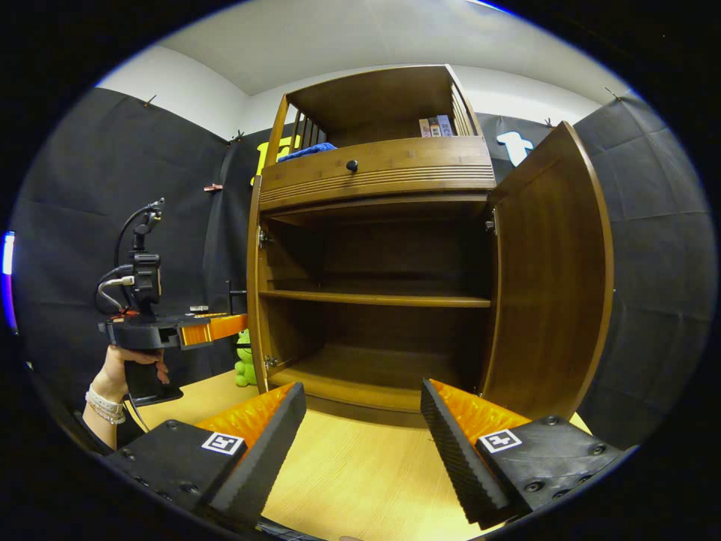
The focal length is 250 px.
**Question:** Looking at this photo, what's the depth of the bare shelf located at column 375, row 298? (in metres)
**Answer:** 0.489

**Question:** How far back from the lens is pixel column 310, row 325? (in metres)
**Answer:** 0.832

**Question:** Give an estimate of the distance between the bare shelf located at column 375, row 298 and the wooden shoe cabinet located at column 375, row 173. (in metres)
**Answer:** 0.298

